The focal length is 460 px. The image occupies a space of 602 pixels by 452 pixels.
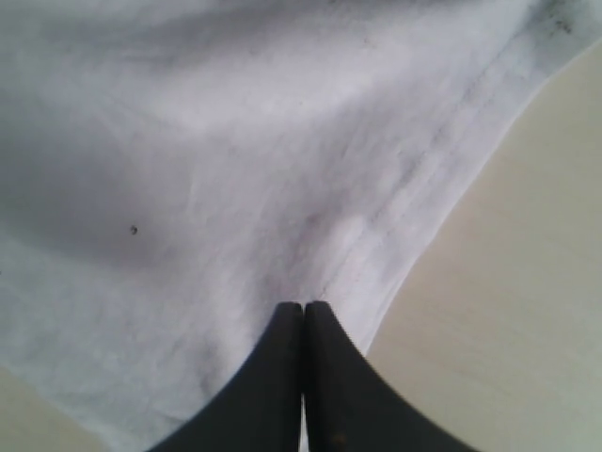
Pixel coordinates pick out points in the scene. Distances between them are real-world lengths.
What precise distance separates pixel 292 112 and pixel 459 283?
89 mm

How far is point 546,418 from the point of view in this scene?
168mm

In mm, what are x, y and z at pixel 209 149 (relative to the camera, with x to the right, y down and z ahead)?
(-35, -23, 177)

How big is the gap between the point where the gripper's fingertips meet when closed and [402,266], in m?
0.065

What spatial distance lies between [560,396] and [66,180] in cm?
19.9

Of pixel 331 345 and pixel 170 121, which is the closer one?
pixel 331 345

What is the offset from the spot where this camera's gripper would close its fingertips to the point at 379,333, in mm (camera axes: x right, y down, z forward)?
(30, 14, 51)

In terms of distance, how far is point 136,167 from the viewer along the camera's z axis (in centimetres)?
17.8

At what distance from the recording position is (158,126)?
0.585ft

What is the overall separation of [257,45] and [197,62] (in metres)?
0.024

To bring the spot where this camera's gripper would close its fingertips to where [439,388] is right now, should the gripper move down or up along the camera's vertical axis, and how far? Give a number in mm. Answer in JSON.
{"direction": "down", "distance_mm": 33}

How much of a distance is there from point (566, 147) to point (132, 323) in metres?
0.174

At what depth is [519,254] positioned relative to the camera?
0.558ft

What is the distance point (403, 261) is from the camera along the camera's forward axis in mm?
172

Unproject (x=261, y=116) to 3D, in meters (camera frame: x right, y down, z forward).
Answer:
(-0.014, -0.035, 0.177)

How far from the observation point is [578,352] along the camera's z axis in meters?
0.168

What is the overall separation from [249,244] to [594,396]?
136 mm

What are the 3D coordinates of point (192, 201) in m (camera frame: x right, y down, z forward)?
(-0.041, -0.003, 0.177)

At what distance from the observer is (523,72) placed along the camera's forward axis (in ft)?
0.565

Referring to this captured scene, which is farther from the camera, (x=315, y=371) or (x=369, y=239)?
(x=369, y=239)

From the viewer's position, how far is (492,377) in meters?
0.169

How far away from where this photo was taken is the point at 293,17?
0.178 metres

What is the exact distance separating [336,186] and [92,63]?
0.344 ft

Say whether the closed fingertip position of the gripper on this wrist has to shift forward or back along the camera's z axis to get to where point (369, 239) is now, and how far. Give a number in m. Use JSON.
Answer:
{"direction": "forward", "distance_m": 0.053}
